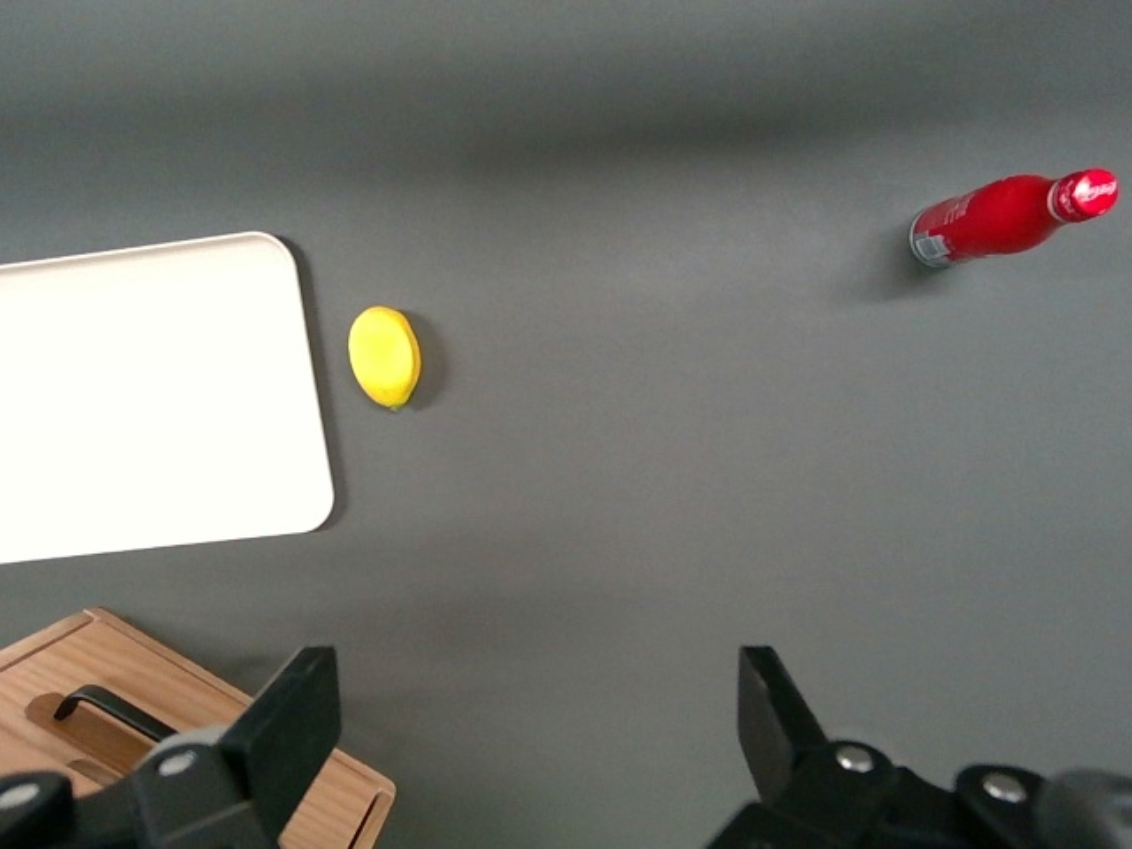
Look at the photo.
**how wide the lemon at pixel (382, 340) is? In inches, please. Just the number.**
2.3

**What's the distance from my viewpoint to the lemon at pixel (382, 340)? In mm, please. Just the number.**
563

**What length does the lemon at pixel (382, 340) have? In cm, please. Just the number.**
8.4

